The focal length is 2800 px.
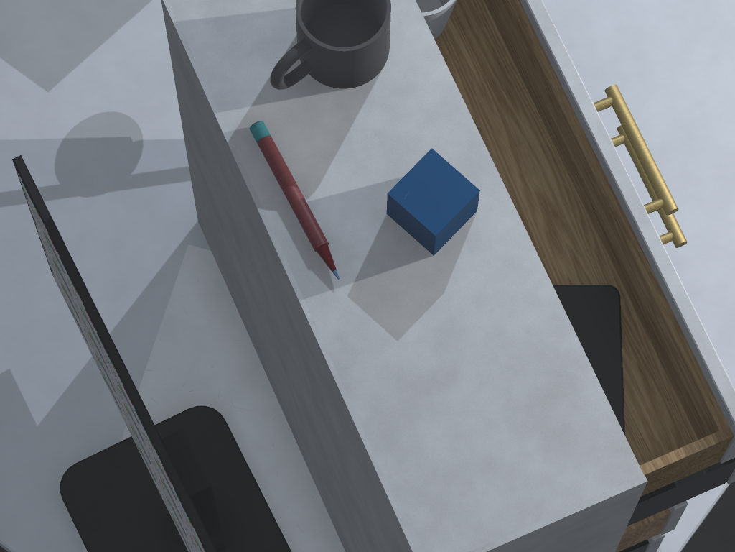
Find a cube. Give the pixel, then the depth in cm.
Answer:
(433, 201), 207.0 cm

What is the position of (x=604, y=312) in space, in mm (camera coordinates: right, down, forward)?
(186, 29, 2202)

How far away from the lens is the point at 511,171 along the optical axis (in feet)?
7.362

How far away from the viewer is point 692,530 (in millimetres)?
2625

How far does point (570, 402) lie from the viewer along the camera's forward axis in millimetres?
2076

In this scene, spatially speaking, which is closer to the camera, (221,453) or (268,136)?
(268,136)

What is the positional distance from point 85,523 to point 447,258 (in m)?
0.648

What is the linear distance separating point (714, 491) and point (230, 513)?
1.496ft

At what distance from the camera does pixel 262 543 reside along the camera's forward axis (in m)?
2.609

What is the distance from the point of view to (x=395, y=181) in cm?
212.5

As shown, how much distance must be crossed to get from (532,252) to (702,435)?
20.1 cm

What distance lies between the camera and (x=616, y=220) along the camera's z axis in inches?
84.46

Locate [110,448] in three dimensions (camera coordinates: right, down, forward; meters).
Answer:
(-0.242, 0.162, 2.634)

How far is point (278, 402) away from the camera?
8.723ft

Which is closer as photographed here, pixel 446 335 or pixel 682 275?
pixel 446 335

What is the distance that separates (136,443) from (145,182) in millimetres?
325

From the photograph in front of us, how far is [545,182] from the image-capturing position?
224.1 centimetres
